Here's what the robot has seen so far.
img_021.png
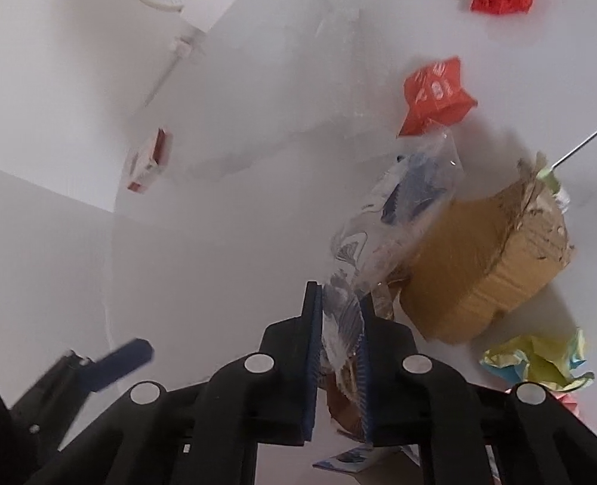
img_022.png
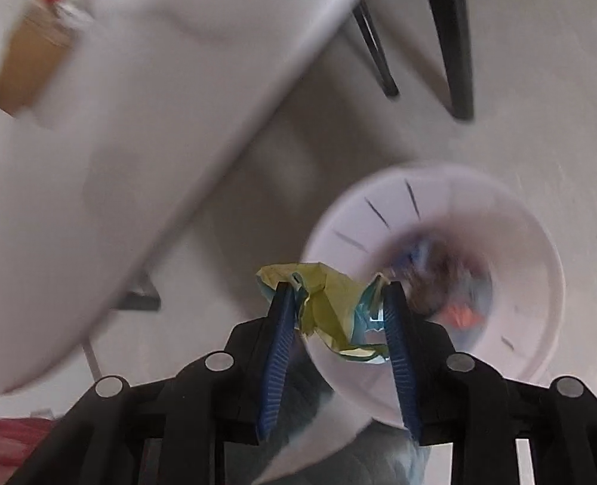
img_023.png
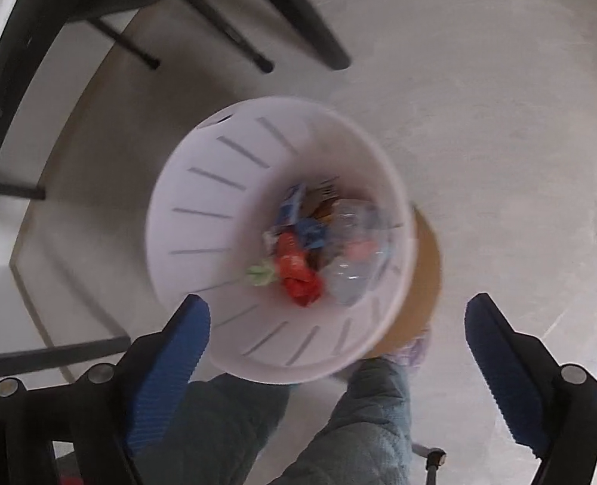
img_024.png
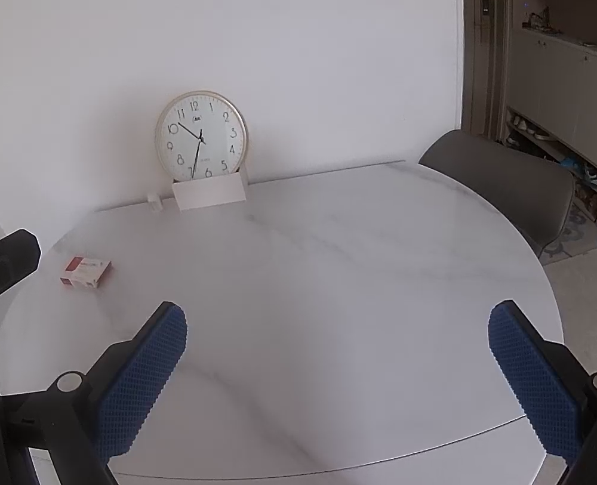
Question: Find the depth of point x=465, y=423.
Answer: From the lens, point x=465, y=423 is about 429 mm away.

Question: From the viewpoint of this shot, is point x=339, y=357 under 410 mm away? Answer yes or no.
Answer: No.

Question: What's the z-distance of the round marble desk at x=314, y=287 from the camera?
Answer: From the viewpoint of this photo, the round marble desk at x=314, y=287 is 689 mm away.

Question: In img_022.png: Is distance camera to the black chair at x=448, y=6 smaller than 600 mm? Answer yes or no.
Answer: Yes.

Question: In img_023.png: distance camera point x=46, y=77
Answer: As far as I can tell, point x=46, y=77 is 984 mm from the camera.

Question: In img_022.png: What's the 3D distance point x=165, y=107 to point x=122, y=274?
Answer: Straight-line distance, point x=165, y=107 to point x=122, y=274: 81 mm.

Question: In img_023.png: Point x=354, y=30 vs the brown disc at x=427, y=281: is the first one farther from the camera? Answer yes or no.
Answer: Yes.

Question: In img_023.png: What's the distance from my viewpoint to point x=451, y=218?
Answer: Point x=451, y=218 sits 726 mm from the camera.

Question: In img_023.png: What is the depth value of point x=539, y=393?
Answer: Point x=539, y=393 appears at a camera distance of 67 mm.

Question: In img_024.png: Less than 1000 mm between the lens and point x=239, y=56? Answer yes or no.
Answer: Yes.

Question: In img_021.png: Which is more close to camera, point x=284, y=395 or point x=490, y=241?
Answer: Between point x=284, y=395 and point x=490, y=241, the one closer to the camera is point x=284, y=395.

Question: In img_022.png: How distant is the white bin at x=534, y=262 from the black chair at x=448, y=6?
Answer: Between the black chair at x=448, y=6 and the white bin at x=534, y=262, the distance is 358 mm.

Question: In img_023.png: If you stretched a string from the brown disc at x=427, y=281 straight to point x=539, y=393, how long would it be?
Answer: The estimated distance from point x=539, y=393 to the brown disc at x=427, y=281 is 451 mm.

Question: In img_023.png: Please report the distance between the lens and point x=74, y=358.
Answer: The camera sees point x=74, y=358 at a depth of 837 mm.

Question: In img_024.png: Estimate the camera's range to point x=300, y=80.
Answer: In camera coordinates, point x=300, y=80 has a depth of 865 mm.

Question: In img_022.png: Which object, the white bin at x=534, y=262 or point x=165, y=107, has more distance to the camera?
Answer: Comparing how far the white bin at x=534, y=262 and point x=165, y=107 are from the camera, the farther is the white bin at x=534, y=262.

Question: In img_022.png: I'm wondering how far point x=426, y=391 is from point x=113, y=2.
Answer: Taking depth into account, point x=113, y=2 and point x=426, y=391 are 295 mm apart.

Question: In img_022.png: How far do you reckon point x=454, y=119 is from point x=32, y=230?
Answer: The real-world distance between point x=454, y=119 and point x=32, y=230 is approximately 859 mm.

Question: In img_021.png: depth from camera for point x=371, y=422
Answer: The distance from the camera to point x=371, y=422 comes out to 71 mm.

